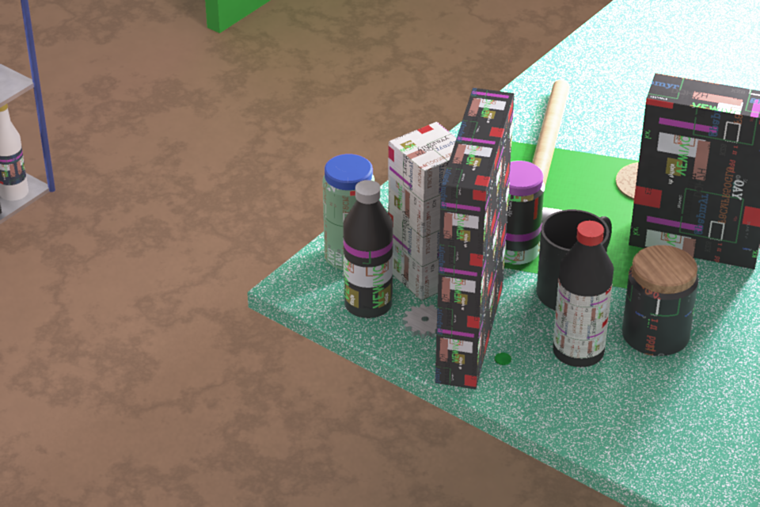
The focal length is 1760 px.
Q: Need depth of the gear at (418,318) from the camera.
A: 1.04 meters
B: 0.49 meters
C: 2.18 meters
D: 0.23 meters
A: C
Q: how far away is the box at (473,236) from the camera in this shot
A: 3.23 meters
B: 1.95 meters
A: B
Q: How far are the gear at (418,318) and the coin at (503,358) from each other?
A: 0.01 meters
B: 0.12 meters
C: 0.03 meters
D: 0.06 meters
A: B
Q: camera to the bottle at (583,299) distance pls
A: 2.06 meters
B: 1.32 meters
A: A
